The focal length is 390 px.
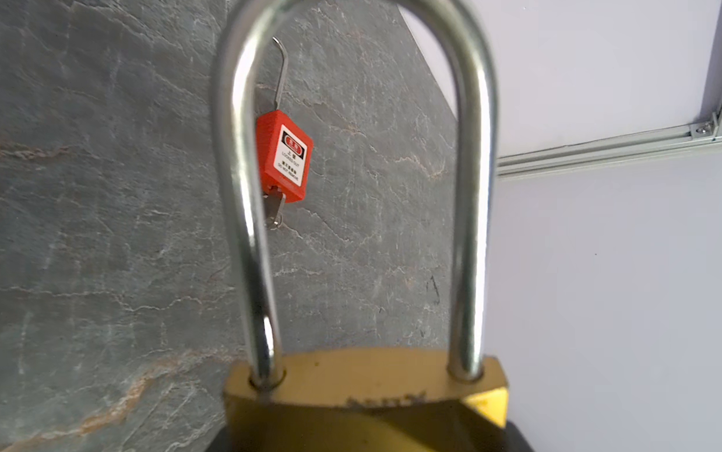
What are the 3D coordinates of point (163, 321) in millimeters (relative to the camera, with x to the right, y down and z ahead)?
(-100, 45, 198)

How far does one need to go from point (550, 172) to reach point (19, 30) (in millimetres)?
810

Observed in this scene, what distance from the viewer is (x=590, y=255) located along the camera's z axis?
2.308 feet

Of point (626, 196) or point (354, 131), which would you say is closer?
point (354, 131)

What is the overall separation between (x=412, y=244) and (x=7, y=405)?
1.259 feet

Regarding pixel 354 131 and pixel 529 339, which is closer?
pixel 354 131

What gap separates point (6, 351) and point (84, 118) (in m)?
0.094

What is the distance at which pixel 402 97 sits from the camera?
1.586 ft

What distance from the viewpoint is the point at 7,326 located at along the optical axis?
0.147m

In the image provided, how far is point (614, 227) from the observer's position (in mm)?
700

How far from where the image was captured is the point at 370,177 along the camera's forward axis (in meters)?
0.395

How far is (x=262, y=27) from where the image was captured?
64 mm

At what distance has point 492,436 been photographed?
7.9 centimetres

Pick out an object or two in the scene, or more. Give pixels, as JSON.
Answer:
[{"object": "brass padlock", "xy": [362, 427]}]

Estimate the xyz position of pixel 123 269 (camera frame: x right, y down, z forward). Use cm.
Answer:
(-11.2, 1.9, 18.4)

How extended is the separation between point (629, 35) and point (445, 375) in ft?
2.092

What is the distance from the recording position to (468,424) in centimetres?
7.7

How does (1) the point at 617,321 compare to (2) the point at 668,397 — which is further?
(1) the point at 617,321
